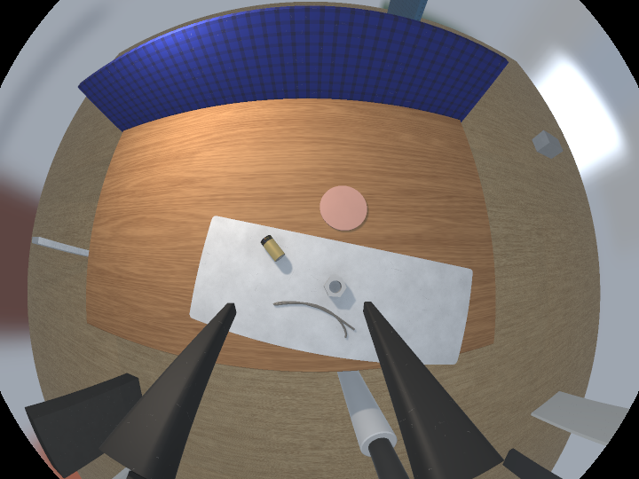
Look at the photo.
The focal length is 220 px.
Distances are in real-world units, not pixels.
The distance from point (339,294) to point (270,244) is 167 mm.
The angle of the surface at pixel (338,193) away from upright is 90°.
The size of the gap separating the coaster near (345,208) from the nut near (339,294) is 99 mm.
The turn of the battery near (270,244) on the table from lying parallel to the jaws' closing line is 52°.
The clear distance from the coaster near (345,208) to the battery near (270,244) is 108 mm.
